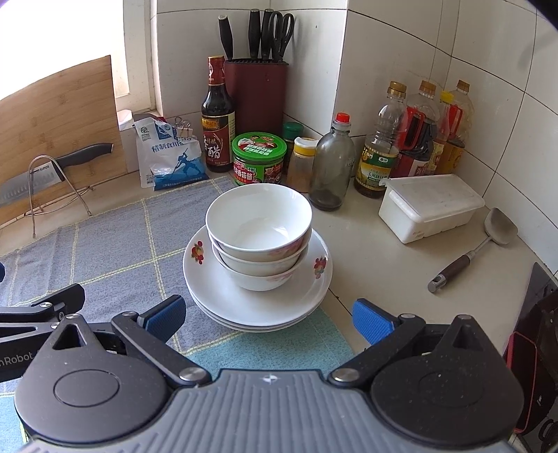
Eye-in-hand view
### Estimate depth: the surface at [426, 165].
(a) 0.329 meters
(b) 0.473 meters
(b)

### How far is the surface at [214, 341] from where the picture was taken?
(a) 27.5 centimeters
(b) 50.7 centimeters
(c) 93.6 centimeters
(a)

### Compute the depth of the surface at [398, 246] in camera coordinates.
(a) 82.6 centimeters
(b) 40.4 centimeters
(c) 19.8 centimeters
(b)

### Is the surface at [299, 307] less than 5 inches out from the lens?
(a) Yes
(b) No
(b)

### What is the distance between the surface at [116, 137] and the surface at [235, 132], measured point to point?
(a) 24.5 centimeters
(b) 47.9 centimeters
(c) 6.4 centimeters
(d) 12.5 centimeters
(a)

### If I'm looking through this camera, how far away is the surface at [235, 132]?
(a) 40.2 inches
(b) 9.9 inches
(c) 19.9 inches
(c)

